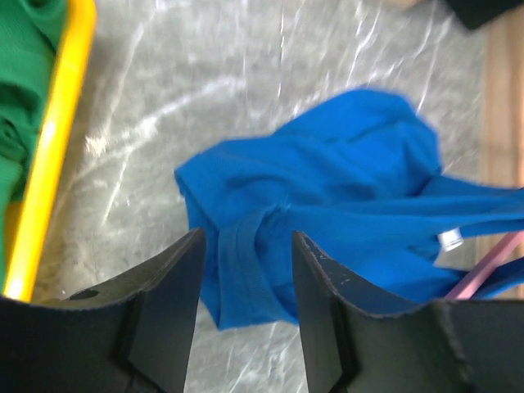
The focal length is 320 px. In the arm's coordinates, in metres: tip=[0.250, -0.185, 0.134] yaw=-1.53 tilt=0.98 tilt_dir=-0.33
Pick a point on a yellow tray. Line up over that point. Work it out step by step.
Yellow tray: at (28, 217)
Where the gripper would land: (182, 221)
Gap right in the picture ≈ -0.094 m
Gap up in the picture ≈ 0.007 m
Picture right, in the arm's axes = (cos(yaw), sin(yaw)) = (cos(-1.53), sin(-1.53)) = (0.041, -0.999)
Picture up, in the arm's axes = (-sin(yaw), cos(yaw)) = (0.999, 0.041)
Move = gap right × picture right + gap up × picture up = -0.094 × (0.041, -0.999) + 0.007 × (0.999, 0.041) = (0.003, 0.094) m
Target = tip + move = (0.250, -0.185) + (0.003, 0.094) = (0.253, -0.091) m
Length of the move = √(0.003² + 0.094²) = 0.094 m
Lined up already (within 0.02 m)? 0.094 ≥ 0.02, so no
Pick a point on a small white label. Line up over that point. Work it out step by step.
Small white label: at (450, 239)
Where the gripper would land: (182, 221)
Gap right in the picture ≈ 0.160 m
Gap up in the picture ≈ -0.010 m
Picture right, in the arm's axes = (cos(yaw), sin(yaw)) = (cos(-1.53), sin(-1.53)) = (0.041, -0.999)
Picture up, in the arm's axes = (-sin(yaw), cos(yaw)) = (0.999, 0.041)
Move = gap right × picture right + gap up × picture up = 0.160 × (0.041, -0.999) + (-0.010) × (0.999, 0.041) = (-0.003, -0.160) m
Target = tip + move = (0.250, -0.185) + (-0.003, -0.160) = (0.247, -0.345) m
Length of the move = √((-0.003)² + (-0.160)²) = 0.160 m
Lined up already (within 0.02 m)? 0.160 ≥ 0.02, so no
